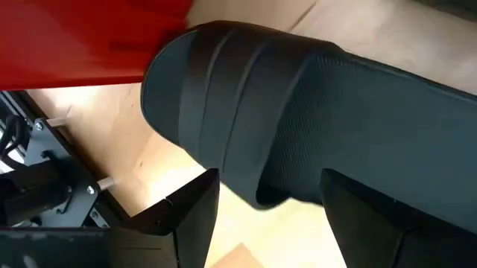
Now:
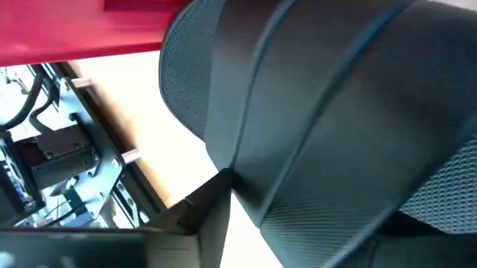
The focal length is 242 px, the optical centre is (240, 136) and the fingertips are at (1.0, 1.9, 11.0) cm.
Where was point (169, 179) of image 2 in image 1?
[146, 201]
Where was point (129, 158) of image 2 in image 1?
[103, 184]
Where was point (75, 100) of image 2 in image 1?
[50, 137]
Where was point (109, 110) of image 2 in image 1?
[82, 146]
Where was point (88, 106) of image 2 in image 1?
[64, 142]
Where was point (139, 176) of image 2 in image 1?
[112, 203]
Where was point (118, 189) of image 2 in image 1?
[91, 218]
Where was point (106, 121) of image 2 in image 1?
[80, 155]
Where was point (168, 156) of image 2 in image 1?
[142, 177]
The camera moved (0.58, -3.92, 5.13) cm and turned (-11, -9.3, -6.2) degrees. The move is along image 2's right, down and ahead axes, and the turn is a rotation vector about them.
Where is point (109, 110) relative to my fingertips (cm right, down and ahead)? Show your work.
Match in image 1: (82, 146)
Lens distortion: small
With the camera's turn undone = (82, 146) rotated by (11, 9.3, 6.2) degrees = (133, 86)
Parallax in x = 133 - 109 = 24 px
Pixels from centre = 133 - 240 = -107 px
Depth = (focal length · move right - pixels from centre · move ahead) / parallax = (242 · 0.58 - (-107) · 5.13) / 24 = (140.36 - (-548.91)) / 24 = 689.27 / 24 = 28.7 cm
Right of the camera ≈ -15.7 cm
Down from the camera ≈ -3.1 cm
From the fingertips = (right, down, depth) - fingertips = (-15.7, -3.1, 28.7) - (1.0, 1.9, 11.0) = (-16.7, -5.0, 17.7) cm
Between the fingers? no
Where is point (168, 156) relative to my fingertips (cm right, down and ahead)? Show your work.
Match in image 1: (142, 177)
Lens distortion: small
With the camera's turn undone = (142, 177) rotated by (11, 9.3, 6.2) degrees = (185, 121)
Parallax in y = 121 - 156 = -35 px
Pixels from centre = 121 - 136 = -15 px
Depth = (focal length · move down - pixels from centre · move ahead) / parallax = (242 · (-3.92) - (-15) · 5.13) / (-35) = (-948.64 - (-76.95)) / (-35) = -871.69 / (-35) = 24.9 cm
Right of the camera = (x - centre x) · depth / focal length = (168 - 240) · 24.9 / 242 = -7.4 cm
Down from the camera = (y - centre y) · depth / focal length = (156 - 136) · 24.9 / 242 = 2.1 cm
From the fingertips = (right, down, depth) - fingertips = (-7.4, 2.1, 24.9) - (1.0, 1.9, 11.0) = (-8.4, 0.2, 13.9) cm
Between the fingers? no
